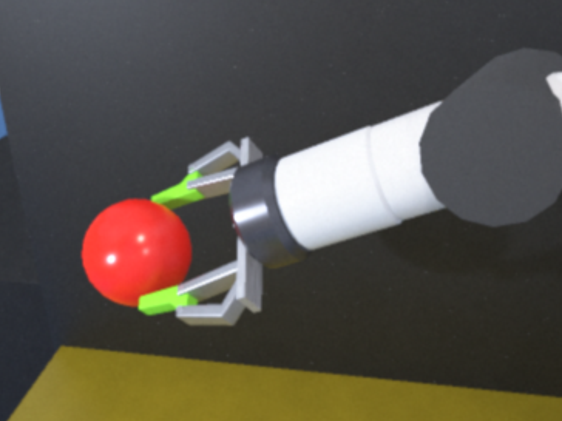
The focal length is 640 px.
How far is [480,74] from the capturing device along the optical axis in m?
0.339

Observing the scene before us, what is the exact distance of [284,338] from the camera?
79.4 cm

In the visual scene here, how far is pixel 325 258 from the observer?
73.5 centimetres

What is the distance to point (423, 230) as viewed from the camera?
70.2 centimetres

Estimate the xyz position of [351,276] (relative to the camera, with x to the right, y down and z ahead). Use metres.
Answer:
(0.082, 0.078, 0.741)

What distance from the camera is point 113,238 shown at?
42.1 cm

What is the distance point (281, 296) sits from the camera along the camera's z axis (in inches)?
30.19

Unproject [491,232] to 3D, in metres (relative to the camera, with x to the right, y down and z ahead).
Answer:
(0.227, 0.024, 0.691)

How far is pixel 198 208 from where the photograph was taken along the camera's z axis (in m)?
0.731

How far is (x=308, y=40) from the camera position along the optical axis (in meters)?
0.633

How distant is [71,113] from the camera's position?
2.306ft
